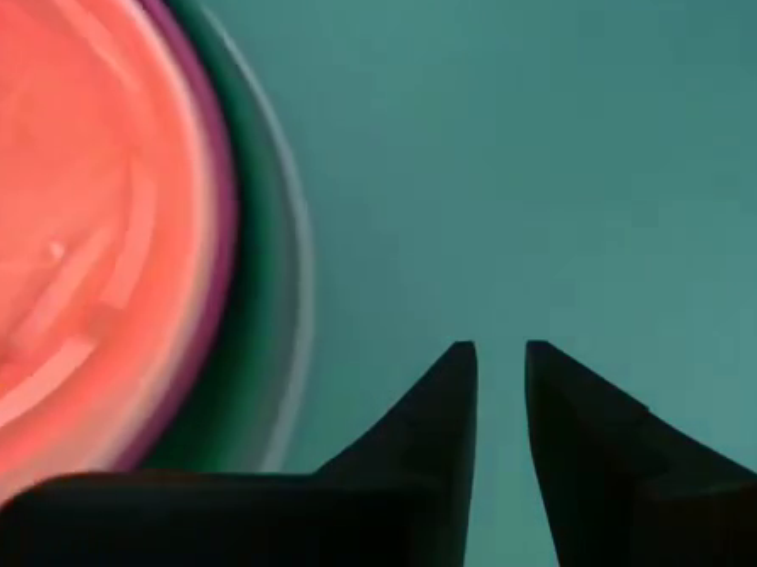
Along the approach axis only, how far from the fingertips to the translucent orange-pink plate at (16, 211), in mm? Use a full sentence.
Along the tool axis, the translucent orange-pink plate at (16, 211) sits beyond the tool tip by 51 mm.
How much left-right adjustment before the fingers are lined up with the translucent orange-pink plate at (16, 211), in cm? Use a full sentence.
Measured left/right from the fingertips, the translucent orange-pink plate at (16, 211) sits 13 cm to the left.
